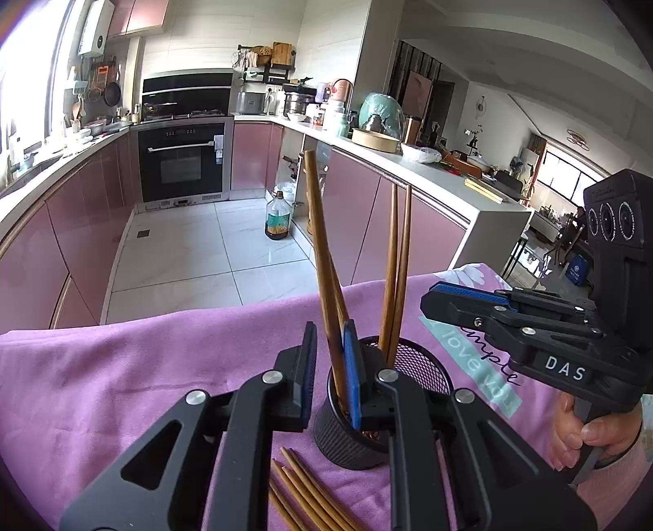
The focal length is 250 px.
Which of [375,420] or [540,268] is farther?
[540,268]

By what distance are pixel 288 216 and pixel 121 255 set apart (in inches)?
48.67

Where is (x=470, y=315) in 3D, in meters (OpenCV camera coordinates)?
(0.073, 0.027, 0.113)

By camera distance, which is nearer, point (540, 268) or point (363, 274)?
point (363, 274)

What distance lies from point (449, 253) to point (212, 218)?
1766 mm

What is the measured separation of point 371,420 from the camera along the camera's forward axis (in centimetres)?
6.3

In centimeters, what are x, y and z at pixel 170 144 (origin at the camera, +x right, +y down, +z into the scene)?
(-125.1, -94.7, 154.6)

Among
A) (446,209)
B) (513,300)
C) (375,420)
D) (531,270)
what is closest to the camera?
(375,420)

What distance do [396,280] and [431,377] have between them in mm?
76

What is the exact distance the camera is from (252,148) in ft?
6.324

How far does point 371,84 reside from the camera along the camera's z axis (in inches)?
54.57

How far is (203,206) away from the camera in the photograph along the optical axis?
1973mm

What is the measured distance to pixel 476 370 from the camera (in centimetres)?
26.1

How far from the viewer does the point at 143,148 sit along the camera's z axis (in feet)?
4.674

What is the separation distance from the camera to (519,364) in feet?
0.238

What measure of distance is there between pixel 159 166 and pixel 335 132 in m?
1.461

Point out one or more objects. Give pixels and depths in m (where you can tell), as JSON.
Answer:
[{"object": "oil bottle", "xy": [278, 217], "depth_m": 1.666}, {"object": "brown chopstick", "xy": [323, 253]}, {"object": "built-in oven", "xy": [182, 163], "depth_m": 1.704}, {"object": "black mesh cup", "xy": [347, 441]}, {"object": "purple cloth", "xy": [143, 368], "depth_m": 0.182}]

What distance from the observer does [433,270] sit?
74.9 cm
